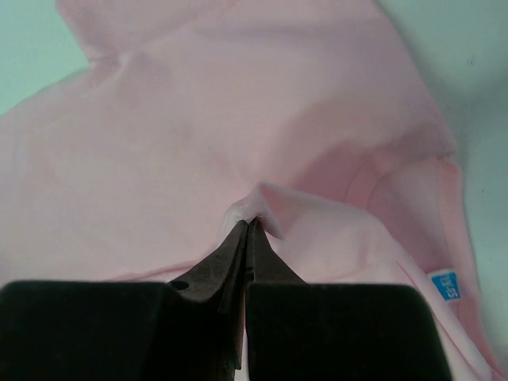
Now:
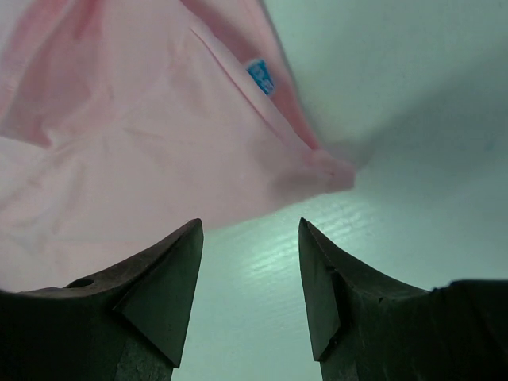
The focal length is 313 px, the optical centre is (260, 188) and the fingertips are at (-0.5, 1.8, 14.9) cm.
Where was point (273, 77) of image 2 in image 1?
[461, 288]
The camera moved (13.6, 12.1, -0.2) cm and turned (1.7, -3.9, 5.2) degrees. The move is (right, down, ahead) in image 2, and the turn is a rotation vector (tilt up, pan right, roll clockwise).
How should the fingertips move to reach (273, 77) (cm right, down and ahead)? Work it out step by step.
Match in image 1: (461, 288)
Lens distortion: small
Without the rotation = (461, 288) rotated by (-1.7, 3.9, -5.2) degrees = (504, 283)
Parallax in x = 504 − 273 = 231 px
Pixels from centre = 504 − 260 = 244 px
Depth = (focal length × move right − pixels from centre × move ahead) ÷ parallax = (313 × 13.6 − 244 × (-0.2)) ÷ 231 = (4256.8 − (-48.8)) ÷ 231 = 4305.6 ÷ 231 = 18.6 cm
Right of the camera = (x − centre x) × depth ÷ focal length = (273 − 260) × 18.6 ÷ 313 = 0.8 cm
Down from the camera = (y − centre y) × depth ÷ focal length = (77 − 188) × 18.6 ÷ 313 = -6.6 cm
Offset = (right, down, depth) − fingertips = (0.8, -6.6, 18.6) − (-0.5, 1.8, 14.9) = (1.3, -8.4, 3.7) cm
Between the fingers? no
